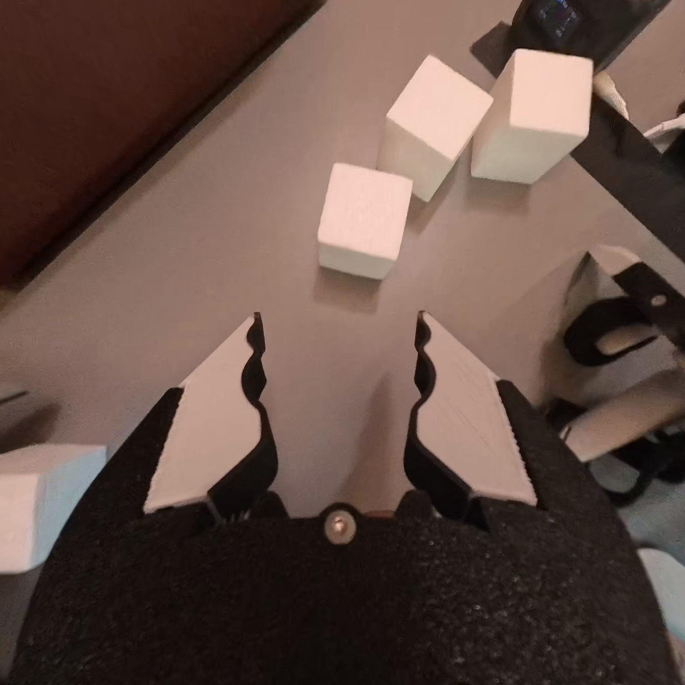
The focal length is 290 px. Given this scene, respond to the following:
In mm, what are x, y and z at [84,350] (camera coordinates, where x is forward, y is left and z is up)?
(205, 184, -5)

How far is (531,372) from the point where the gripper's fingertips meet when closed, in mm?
159

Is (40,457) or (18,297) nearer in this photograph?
(40,457)

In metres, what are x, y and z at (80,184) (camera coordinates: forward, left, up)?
(0.216, 0.198, 0.119)

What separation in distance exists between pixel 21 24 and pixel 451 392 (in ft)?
0.862

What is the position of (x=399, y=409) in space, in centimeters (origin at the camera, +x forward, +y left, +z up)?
(21.0, -4.2, -4.9)

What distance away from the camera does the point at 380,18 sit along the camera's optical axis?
225 millimetres

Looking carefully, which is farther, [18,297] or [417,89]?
[18,297]

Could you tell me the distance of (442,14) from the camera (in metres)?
0.227

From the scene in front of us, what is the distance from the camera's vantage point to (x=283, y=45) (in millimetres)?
223

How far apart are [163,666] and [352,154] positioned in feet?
0.858

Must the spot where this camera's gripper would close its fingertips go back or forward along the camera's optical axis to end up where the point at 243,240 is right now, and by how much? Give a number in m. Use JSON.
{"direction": "forward", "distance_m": 0.060}

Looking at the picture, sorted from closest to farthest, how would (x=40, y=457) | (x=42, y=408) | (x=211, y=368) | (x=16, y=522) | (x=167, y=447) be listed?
(x=167, y=447) < (x=211, y=368) < (x=16, y=522) < (x=40, y=457) < (x=42, y=408)

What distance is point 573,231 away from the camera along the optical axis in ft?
0.727

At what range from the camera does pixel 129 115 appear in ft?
0.680

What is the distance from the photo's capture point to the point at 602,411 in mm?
183

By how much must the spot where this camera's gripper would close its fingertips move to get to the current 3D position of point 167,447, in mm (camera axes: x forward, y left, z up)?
(-83, 42, -39)

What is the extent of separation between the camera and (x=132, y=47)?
7.11 inches

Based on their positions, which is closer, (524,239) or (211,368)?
(211,368)

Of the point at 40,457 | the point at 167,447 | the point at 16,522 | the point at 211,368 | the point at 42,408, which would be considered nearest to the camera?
the point at 167,447

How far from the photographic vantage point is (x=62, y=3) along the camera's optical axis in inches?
5.76

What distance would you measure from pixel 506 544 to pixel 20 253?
34.0cm

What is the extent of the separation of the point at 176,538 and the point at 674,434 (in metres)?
0.250

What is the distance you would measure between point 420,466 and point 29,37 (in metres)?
0.270

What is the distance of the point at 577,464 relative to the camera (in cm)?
6.7

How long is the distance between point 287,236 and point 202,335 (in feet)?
0.315

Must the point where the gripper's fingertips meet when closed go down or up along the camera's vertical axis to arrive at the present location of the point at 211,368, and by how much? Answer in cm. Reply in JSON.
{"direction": "down", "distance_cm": 2.3}
